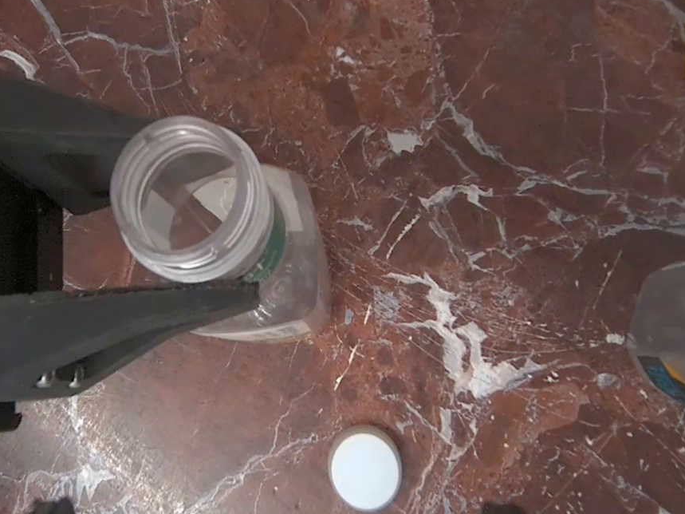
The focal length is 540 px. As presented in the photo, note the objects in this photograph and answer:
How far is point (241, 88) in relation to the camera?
1.144 ft

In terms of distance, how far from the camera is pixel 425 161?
34.0 cm

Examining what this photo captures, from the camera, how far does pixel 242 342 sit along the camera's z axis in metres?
0.329

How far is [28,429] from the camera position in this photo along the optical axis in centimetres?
32.3

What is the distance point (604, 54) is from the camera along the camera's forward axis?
0.346m

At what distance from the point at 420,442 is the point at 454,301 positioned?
77mm

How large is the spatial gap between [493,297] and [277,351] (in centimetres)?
13.0

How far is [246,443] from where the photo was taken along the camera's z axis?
321mm

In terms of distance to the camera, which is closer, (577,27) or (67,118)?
(67,118)

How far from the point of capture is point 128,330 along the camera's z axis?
0.453ft

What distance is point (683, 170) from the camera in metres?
0.337

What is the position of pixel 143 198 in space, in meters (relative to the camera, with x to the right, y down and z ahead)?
(-0.056, -0.015, 0.144)

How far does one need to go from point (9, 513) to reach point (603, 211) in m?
0.395

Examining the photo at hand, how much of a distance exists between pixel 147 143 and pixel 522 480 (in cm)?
27.0

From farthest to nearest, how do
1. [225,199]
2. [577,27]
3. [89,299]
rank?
[577,27]
[225,199]
[89,299]

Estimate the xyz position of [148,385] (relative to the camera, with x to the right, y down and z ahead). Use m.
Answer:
(-0.121, 0.074, 0.326)

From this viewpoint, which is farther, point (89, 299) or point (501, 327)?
point (501, 327)

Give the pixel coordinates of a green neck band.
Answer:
(273, 248)
